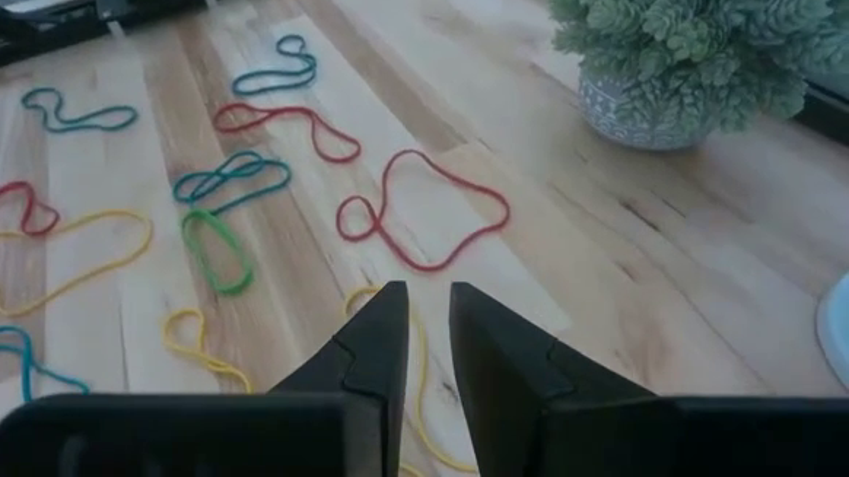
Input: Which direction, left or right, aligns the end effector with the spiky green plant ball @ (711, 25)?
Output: Right, I think.
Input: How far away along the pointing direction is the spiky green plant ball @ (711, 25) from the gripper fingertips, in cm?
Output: Something like 14.6 cm.
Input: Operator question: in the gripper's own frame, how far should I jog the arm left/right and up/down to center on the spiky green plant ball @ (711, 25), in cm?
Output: It's 14.5 cm right and 6.3 cm up.
